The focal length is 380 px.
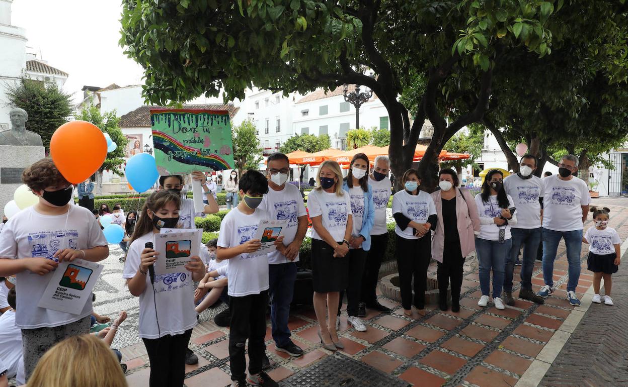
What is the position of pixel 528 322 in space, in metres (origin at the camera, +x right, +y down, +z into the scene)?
(2.65, 1.60, 4.68)

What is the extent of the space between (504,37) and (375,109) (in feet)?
124

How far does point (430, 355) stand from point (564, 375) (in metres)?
1.17

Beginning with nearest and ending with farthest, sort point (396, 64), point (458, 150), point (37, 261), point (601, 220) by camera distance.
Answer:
point (37, 261)
point (601, 220)
point (396, 64)
point (458, 150)

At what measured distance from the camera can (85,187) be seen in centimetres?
1281

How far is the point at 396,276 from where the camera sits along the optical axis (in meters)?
6.06

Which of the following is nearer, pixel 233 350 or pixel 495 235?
pixel 233 350

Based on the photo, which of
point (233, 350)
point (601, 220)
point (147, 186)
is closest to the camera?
point (233, 350)

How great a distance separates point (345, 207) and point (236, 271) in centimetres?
142

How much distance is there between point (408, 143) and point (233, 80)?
323 cm

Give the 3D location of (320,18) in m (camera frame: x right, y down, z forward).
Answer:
(0.05, -1.41, 3.05)

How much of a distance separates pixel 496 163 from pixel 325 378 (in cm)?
3948

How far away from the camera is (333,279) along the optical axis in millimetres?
3912

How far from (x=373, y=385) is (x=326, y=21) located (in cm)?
306

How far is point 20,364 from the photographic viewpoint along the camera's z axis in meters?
2.75

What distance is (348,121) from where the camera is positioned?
142 ft

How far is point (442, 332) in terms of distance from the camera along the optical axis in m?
4.35

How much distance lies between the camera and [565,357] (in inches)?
149

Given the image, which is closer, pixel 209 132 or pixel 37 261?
pixel 37 261

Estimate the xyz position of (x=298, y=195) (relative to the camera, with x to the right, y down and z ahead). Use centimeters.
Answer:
(-16, 2, 390)

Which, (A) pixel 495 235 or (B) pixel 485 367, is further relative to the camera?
(A) pixel 495 235

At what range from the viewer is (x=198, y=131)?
12.1ft

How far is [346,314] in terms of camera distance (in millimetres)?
4875
